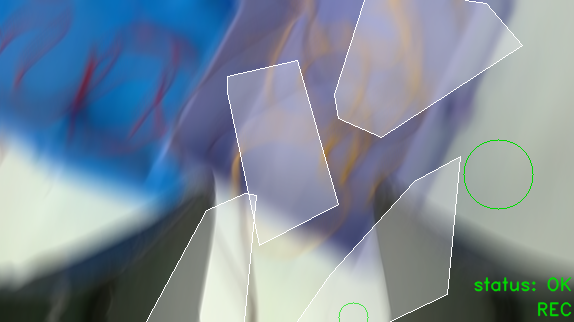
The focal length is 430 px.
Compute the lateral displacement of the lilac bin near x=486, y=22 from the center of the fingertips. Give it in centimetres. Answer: right by 11.7
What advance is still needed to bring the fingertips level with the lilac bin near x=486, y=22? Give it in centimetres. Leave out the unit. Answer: 13.7
